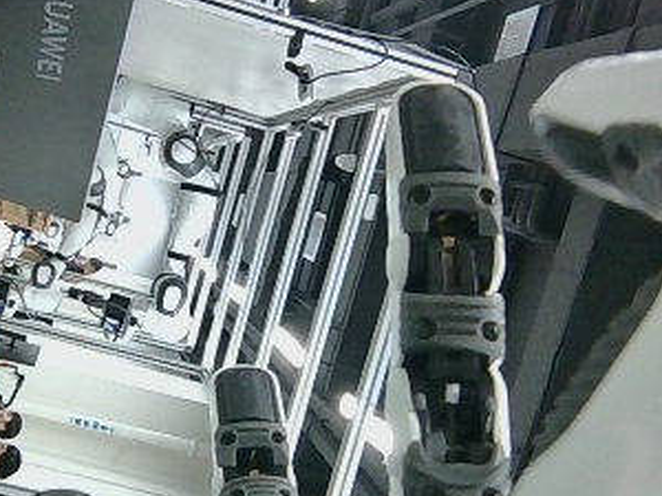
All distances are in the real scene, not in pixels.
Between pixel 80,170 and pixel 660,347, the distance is 83 centimeters.
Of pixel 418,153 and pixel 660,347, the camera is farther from pixel 418,153.
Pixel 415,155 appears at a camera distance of 19 centimeters.
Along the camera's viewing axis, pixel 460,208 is 19 centimeters out.
